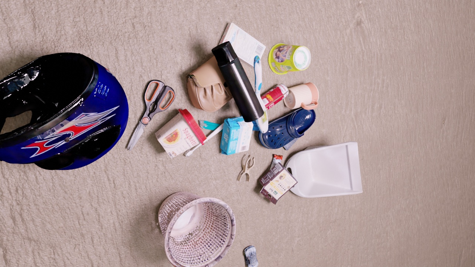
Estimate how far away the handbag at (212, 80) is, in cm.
107.4
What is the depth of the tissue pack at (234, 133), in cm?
114.8
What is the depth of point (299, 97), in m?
1.215
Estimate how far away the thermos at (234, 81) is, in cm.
100.9
